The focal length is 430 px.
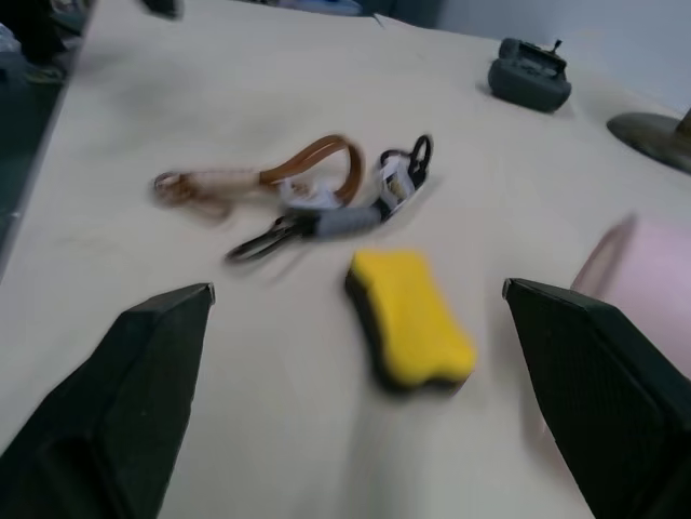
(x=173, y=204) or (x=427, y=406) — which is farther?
(x=173, y=204)

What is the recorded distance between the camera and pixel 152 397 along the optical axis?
0.219 feet

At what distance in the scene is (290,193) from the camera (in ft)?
0.75

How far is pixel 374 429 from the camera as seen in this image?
0.15 m

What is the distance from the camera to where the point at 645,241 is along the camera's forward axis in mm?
152

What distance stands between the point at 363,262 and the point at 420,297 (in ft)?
0.10

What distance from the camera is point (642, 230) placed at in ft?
0.51

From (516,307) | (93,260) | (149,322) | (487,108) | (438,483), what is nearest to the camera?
(149,322)

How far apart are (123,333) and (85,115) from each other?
27.7 cm

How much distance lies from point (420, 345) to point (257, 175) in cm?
13.3

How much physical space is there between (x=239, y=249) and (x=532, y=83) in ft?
1.41

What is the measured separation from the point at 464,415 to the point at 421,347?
0.03 m

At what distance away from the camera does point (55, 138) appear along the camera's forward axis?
0.26m

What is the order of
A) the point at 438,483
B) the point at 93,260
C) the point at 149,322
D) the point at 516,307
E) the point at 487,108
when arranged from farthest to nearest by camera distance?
the point at 487,108 → the point at 93,260 → the point at 438,483 → the point at 516,307 → the point at 149,322

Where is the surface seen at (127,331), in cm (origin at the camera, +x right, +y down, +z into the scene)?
(-3.5, 1.2, 6.9)

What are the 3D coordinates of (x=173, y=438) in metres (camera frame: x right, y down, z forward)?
(-0.030, 0.032, 0.075)

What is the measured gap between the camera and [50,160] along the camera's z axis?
23.8 centimetres

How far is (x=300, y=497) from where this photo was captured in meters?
0.13

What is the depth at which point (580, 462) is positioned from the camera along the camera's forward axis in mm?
72

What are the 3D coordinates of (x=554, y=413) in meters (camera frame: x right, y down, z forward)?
(0.041, 0.030, 0.081)

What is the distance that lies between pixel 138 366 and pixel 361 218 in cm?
17.7

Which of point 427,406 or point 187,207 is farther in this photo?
point 187,207

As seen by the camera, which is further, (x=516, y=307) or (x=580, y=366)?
(x=516, y=307)
